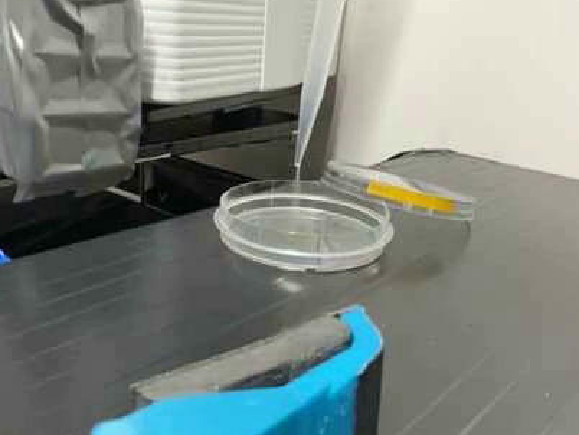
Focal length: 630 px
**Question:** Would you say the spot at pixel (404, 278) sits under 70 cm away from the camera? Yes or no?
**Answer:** Yes.

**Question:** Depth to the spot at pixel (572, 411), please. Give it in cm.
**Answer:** ~20.4 cm.

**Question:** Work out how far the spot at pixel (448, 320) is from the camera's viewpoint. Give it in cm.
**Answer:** ~26.0 cm.

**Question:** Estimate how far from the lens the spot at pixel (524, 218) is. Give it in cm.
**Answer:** ~41.0 cm.

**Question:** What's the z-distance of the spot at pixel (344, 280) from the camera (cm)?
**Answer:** ~29.2 cm.

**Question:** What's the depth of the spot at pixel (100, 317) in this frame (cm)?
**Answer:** ~24.0 cm.

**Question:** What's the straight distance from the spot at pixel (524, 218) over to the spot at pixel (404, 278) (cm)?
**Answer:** ~15.0 cm.

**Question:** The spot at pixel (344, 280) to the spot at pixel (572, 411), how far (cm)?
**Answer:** ~11.5 cm.

